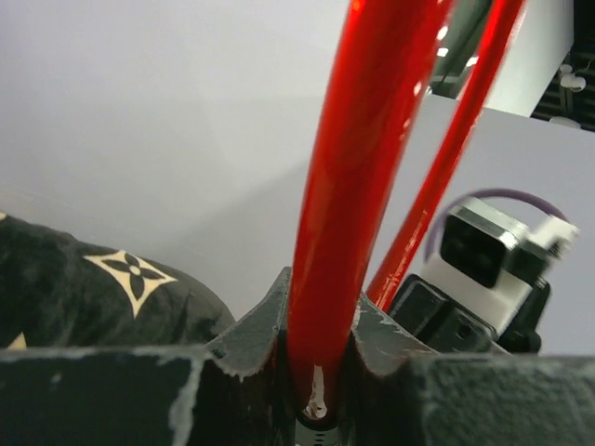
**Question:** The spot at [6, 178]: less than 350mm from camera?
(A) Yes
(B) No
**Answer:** B

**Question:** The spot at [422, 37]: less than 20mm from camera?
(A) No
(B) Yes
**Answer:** A

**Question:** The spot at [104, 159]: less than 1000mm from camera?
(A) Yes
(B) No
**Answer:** A

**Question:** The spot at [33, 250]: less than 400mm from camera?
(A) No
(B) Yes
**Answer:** A

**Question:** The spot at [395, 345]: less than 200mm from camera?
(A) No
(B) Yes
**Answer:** B

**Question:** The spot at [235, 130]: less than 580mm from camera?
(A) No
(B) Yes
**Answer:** A

